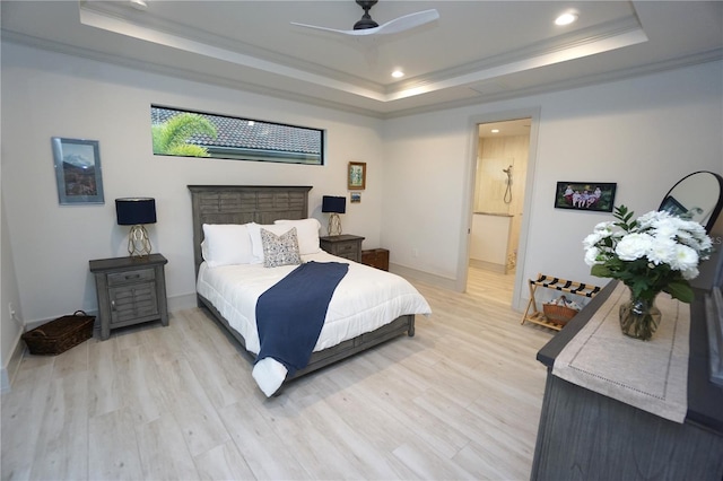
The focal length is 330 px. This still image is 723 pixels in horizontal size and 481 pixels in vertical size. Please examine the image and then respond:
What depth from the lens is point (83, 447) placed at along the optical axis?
184cm

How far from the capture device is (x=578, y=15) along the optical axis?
2471mm

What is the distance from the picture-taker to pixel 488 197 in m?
6.70

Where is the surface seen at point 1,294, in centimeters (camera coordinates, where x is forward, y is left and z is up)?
(243, 268, -40)

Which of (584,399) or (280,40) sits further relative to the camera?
(280,40)

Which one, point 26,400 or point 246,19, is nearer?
point 26,400

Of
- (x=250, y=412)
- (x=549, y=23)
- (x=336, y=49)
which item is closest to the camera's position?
(x=250, y=412)

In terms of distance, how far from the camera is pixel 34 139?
9.34ft

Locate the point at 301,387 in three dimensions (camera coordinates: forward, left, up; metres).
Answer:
(2.46, 0.46, -1.11)

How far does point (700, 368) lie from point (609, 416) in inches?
15.6

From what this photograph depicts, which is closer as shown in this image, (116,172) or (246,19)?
(246,19)

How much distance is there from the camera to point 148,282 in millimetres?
3180

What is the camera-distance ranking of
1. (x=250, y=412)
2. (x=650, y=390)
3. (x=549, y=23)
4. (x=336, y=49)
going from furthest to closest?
(x=336, y=49) > (x=549, y=23) > (x=250, y=412) > (x=650, y=390)

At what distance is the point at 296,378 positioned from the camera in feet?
8.39

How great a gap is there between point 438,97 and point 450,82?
457 millimetres

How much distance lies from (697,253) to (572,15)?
212 centimetres

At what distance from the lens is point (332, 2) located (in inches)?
95.8

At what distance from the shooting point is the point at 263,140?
167 inches

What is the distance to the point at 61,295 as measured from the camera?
3.12 metres

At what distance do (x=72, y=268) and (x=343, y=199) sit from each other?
305 centimetres

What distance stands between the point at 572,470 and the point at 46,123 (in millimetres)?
4388

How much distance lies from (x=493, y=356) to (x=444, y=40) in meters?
2.92

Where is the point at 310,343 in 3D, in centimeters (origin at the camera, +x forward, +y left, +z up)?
(238, 38, -75)
